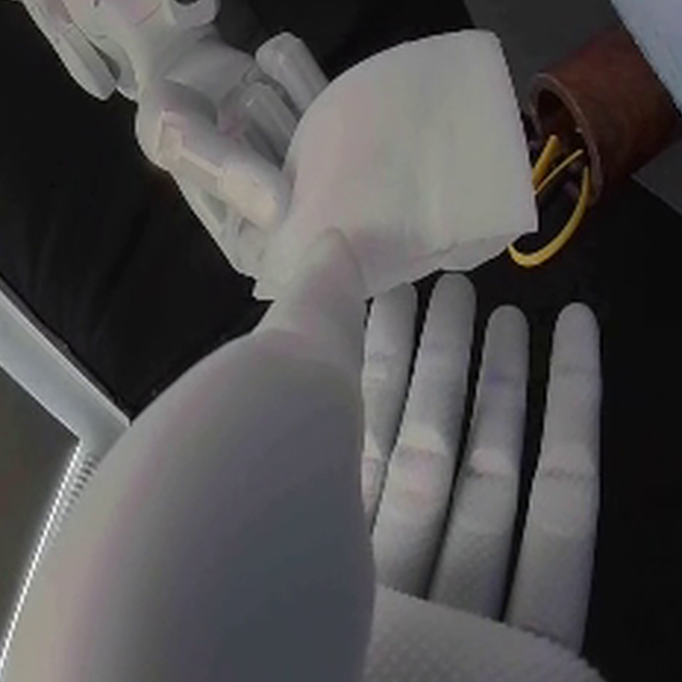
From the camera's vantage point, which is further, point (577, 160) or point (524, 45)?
point (524, 45)

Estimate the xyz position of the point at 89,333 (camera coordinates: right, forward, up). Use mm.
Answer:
(-966, 1332, 37)

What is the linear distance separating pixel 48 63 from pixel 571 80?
1.23 meters

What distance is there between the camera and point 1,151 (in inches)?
35.94

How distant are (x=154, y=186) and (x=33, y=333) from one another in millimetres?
729

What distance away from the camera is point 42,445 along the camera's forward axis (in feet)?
3.73

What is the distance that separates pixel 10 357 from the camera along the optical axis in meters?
1.12

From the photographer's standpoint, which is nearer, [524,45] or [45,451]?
[524,45]

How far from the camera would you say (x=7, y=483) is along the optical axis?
0.97 m

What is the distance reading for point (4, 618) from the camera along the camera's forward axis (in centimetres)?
79.8

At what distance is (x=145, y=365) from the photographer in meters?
1.42

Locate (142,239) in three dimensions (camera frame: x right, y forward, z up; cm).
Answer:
(-63.1, 116.1, 27.4)

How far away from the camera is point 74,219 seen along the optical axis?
108.3 centimetres

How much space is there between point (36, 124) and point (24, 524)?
1049 millimetres

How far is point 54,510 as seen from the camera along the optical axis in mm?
1079

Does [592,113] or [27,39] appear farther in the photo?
[27,39]

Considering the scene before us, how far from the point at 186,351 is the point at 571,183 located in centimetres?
136.4

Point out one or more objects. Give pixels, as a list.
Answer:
- mask [418, 169]
